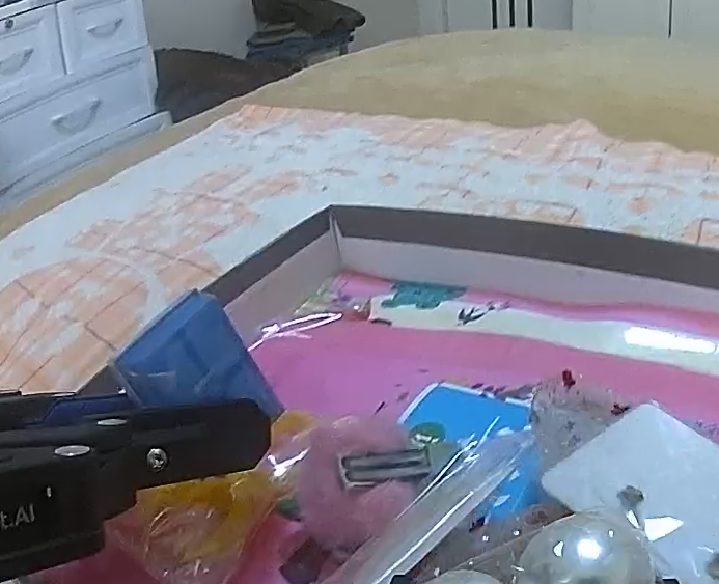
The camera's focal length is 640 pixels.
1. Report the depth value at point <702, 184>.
371 millimetres
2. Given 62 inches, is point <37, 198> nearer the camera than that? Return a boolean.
true
